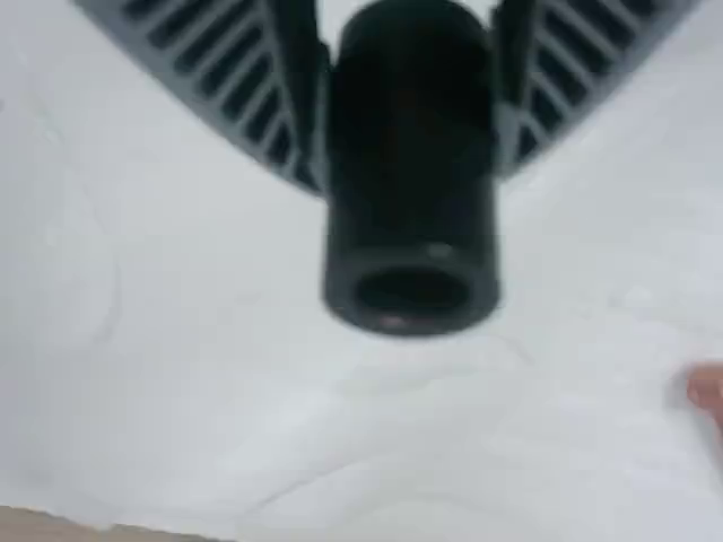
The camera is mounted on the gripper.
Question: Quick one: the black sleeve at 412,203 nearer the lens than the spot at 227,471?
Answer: yes

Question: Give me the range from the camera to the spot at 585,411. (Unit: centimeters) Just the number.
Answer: 30.0

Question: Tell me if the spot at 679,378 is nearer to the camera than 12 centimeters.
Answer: no

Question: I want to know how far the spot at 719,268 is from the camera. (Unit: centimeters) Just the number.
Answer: 29.6

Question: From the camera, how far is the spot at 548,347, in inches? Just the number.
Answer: 12.5

